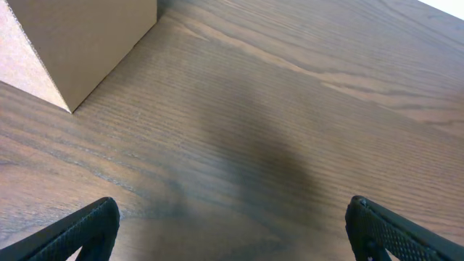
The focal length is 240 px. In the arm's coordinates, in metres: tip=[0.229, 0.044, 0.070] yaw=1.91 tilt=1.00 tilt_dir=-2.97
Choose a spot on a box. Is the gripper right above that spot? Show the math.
Box: at (68, 38)
Going straight down, the gripper lands at: (200, 240)
Gap right in the image ≈ -0.102 m
Gap up in the image ≈ 0.109 m
Image right, in the arm's axes = (cos(yaw), sin(yaw)) = (cos(1.91), sin(1.91)) = (-0.333, 0.943)
Image up, in the arm's axes = (-sin(yaw), cos(yaw)) = (-0.943, -0.333)
Move = gap right × image right + gap up × image up = -0.102 × (-0.333, 0.943) + 0.109 × (-0.943, -0.333) = (-0.069, -0.132) m
Target = tip + move = (0.229, 0.044) + (-0.069, -0.132) = (0.160, -0.088) m
Distance to move = √((-0.069)² + (-0.132)²) = 0.149 m
Lined up (within 0.02 m)? 0.149 ≥ 0.02, so no
